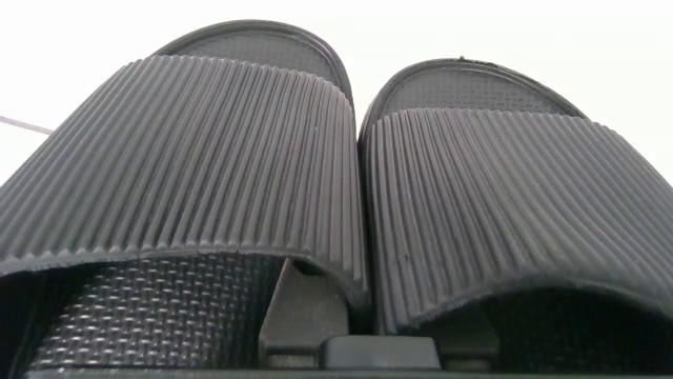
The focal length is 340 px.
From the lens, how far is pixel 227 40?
126mm

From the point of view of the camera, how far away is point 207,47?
0.122 meters

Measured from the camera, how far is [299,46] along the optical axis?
0.438 ft
